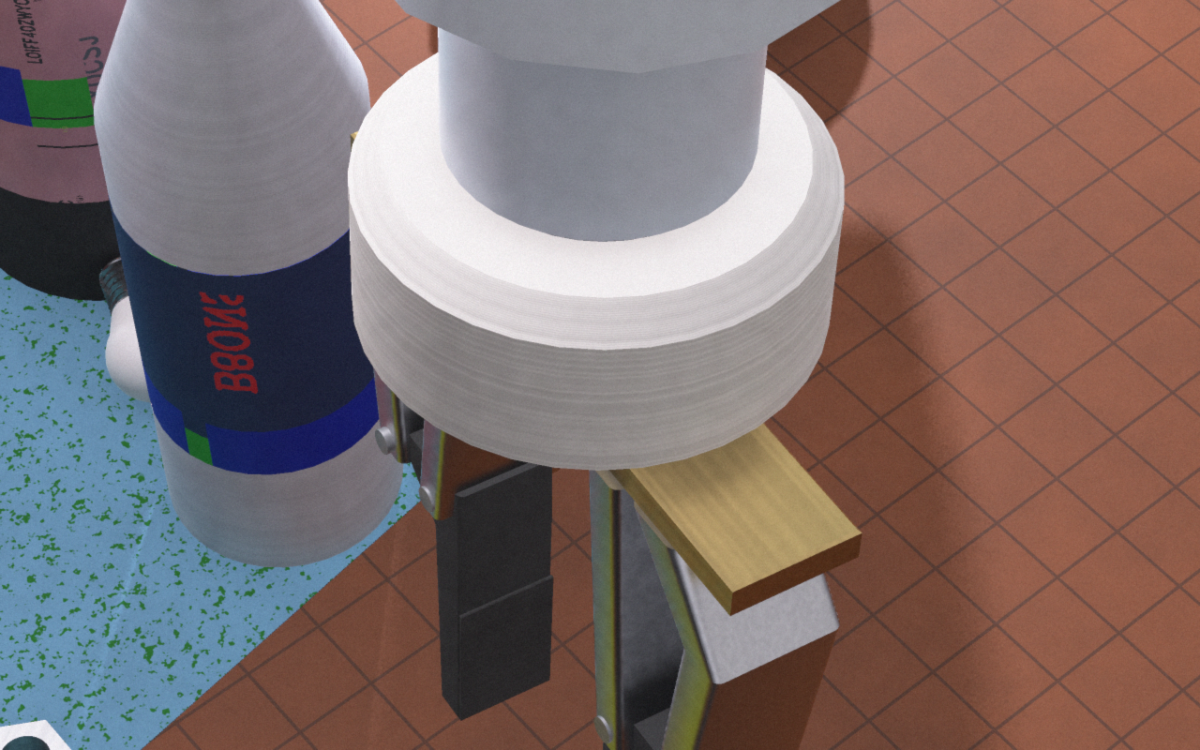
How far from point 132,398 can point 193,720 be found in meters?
0.099

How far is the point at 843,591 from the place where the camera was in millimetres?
741

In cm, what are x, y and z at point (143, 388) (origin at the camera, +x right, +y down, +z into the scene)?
(-11.6, 0.3, 76.1)

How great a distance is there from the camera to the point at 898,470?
2.503ft

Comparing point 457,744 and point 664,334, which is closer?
point 664,334

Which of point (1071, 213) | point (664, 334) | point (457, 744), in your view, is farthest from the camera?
point (1071, 213)

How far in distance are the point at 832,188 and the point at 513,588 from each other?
125mm

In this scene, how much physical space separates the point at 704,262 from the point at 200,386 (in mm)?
308

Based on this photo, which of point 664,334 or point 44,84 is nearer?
point 664,334

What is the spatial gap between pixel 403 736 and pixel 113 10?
0.186 metres

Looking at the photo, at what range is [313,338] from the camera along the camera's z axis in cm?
67.8

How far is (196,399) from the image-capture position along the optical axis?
0.694 metres

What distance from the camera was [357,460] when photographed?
0.724 m

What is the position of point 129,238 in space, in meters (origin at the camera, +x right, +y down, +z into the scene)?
(-0.104, -0.030, 0.661)

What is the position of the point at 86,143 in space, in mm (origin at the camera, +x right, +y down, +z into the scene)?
(-128, -58, 747)

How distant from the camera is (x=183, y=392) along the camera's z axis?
0.695 metres

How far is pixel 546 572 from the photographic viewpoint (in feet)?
1.691

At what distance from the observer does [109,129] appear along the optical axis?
0.641 meters

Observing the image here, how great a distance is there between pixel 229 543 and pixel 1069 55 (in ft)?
0.927

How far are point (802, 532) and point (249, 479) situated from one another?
12.73 inches

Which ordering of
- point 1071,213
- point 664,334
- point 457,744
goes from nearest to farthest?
point 664,334 → point 457,744 → point 1071,213

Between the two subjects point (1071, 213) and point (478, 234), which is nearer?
point (478, 234)

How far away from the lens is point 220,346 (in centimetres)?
67.4
